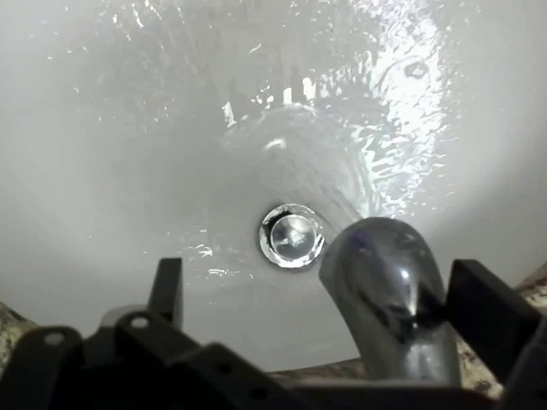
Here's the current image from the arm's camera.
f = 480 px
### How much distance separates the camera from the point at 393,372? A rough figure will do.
About 16 centimeters.

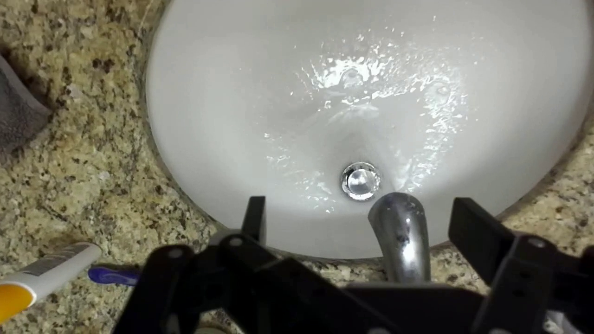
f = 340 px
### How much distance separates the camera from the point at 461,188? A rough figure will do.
About 32 centimeters.

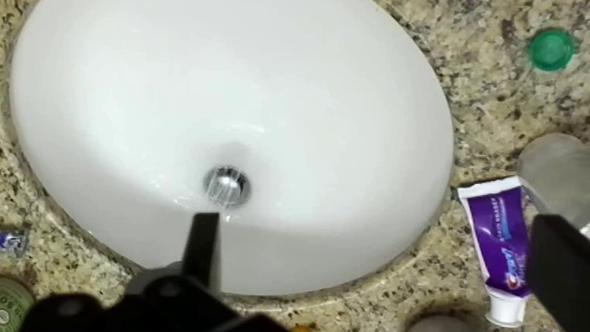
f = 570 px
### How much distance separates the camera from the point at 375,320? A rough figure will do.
About 57 centimeters.

